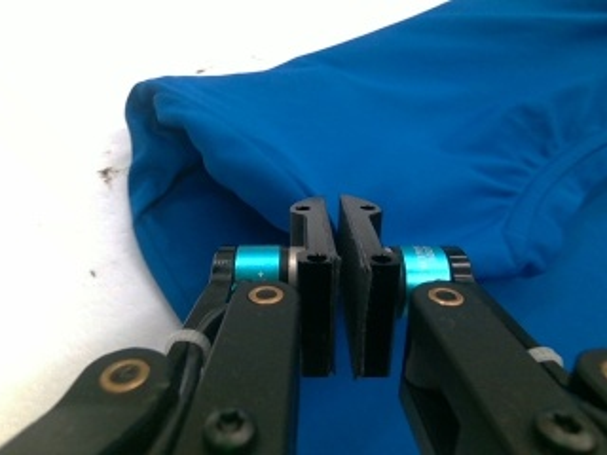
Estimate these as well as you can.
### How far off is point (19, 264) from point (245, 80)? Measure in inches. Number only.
4.5

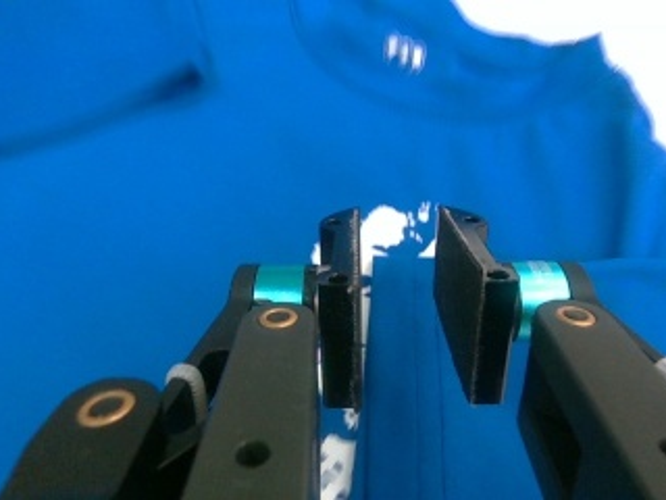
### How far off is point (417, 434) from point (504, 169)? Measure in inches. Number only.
3.5

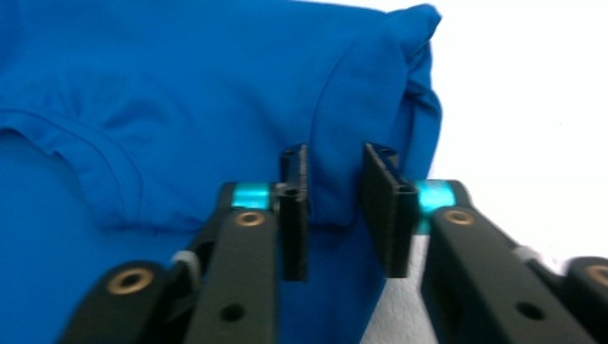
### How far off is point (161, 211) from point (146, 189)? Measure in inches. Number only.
0.6

